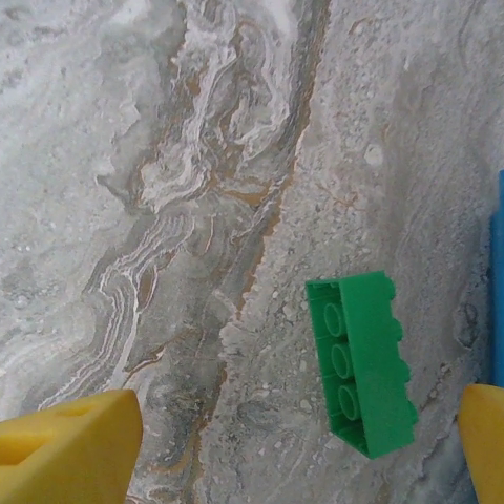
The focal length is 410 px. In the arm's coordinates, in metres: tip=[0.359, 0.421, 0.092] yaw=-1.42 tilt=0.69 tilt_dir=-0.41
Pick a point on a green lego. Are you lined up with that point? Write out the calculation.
Green lego: at (361, 362)
Where the gripper would land if it went straight down: (226, 368)
Offset right in the picture ≈ 0.039 m
Offset up in the picture ≈ 0.003 m
Picture right, in the arm's axes = (cos(yaw), sin(yaw)) = (cos(-1.42), sin(-1.42)) = (0.150, -0.989)
Picture up, in the arm's axes = (-sin(yaw), cos(yaw)) = (0.989, 0.150)
Move = offset right × picture right + offset up × picture up = 0.039 × (0.150, -0.989) + 0.003 × (0.989, 0.150) = (0.009, -0.038) m
Goal = tip + move = (0.359, 0.421) + (0.009, -0.038) = (0.368, 0.383) m
Distance to move = √(0.009² + (-0.038)²) = 0.039 m
Lined up (within 0.02 m)? 0.039 ≥ 0.02, so no
